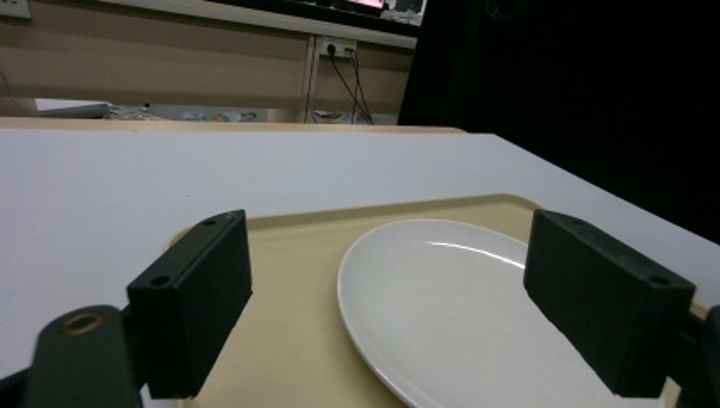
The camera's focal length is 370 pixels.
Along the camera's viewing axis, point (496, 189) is 18.8 inches out.
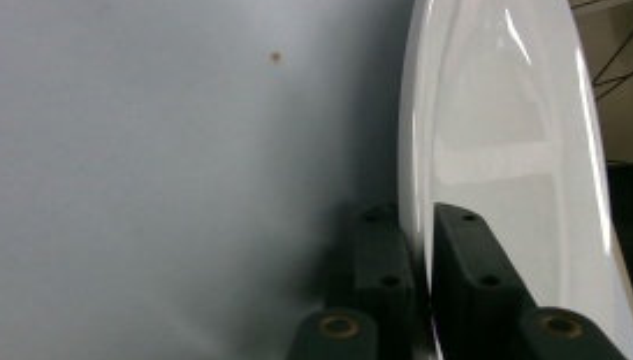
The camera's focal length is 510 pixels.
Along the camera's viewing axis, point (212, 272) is 3.3 inches out.
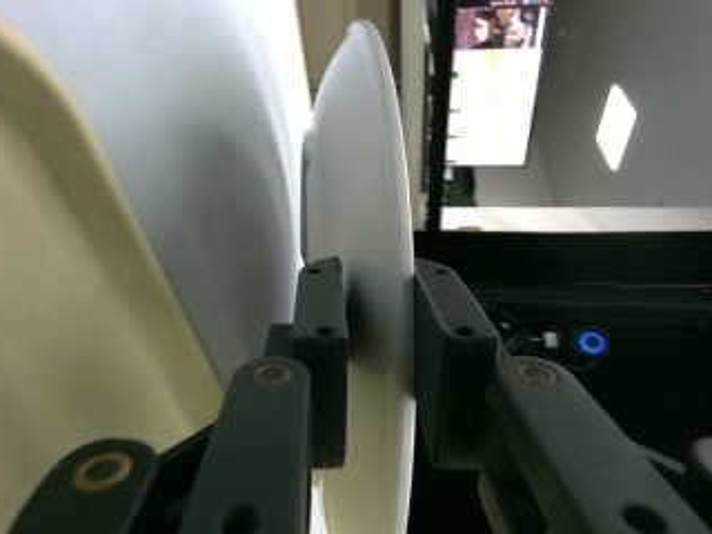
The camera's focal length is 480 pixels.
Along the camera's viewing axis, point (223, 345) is 7.4 inches out.
